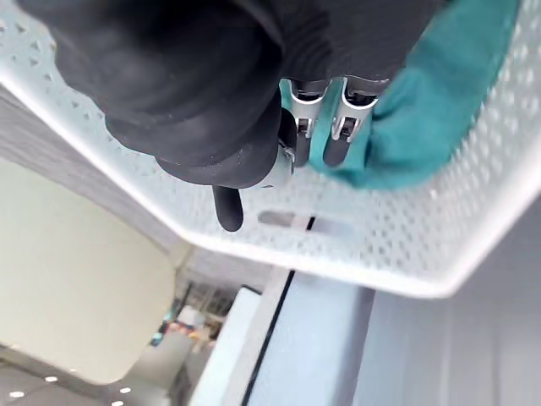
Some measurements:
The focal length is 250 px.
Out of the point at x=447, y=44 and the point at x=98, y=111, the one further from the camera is the point at x=98, y=111.
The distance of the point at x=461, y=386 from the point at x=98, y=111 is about 351 mm.
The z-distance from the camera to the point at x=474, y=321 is 190 mm.
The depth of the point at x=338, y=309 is 369 mm.
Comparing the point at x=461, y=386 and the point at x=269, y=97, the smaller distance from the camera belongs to the point at x=269, y=97.
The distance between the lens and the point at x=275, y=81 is 63 mm.
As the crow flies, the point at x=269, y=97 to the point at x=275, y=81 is 4 mm.
